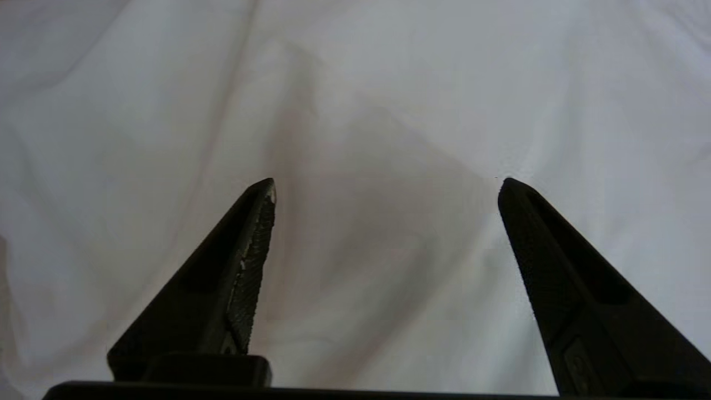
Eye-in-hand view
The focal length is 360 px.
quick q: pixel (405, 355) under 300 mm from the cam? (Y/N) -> Y
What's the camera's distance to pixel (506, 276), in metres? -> Around 0.199 m.
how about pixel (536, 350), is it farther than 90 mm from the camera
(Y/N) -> Y
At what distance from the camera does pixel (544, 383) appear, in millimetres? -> That's 198 mm.
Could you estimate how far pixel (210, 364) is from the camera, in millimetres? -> Around 60 mm.
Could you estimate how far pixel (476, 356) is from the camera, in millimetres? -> Its depth is about 189 mm.
